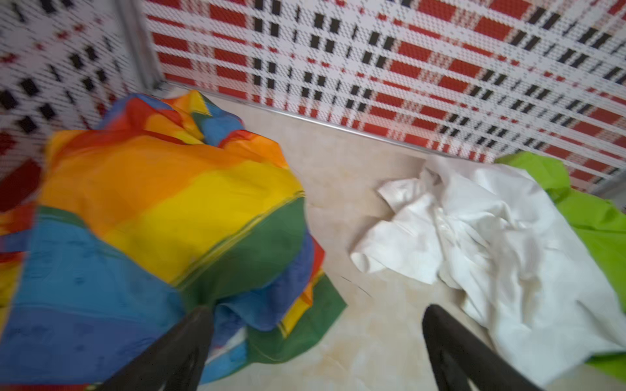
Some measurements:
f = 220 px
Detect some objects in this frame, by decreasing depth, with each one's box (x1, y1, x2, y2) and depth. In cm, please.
1. white cloth: [350, 156, 626, 385]; 30.9 cm
2. rainbow striped cloth: [0, 91, 345, 385]; 16.4 cm

